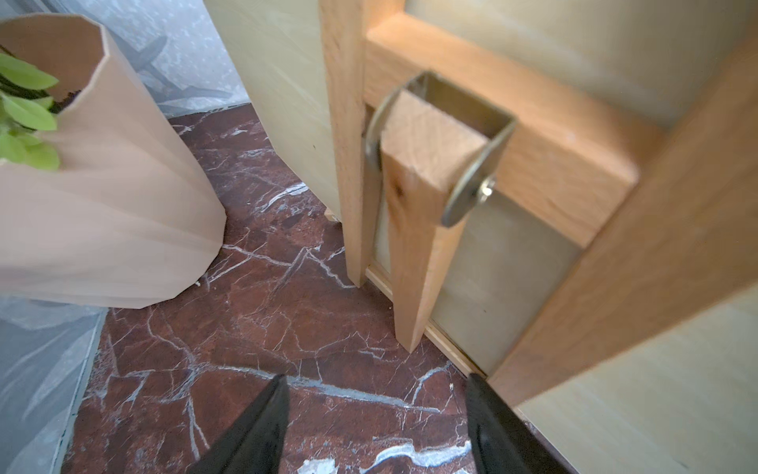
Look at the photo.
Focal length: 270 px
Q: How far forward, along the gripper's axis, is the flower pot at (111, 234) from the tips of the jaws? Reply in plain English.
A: Projected onto the approach axis, the distance from the fingertips to the flower pot at (111, 234) comes to 0.111 m.
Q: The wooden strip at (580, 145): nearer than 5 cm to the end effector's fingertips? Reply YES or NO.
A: NO
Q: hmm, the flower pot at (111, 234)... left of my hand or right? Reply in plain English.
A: Compared with the jaws, the flower pot at (111, 234) is off to the left.
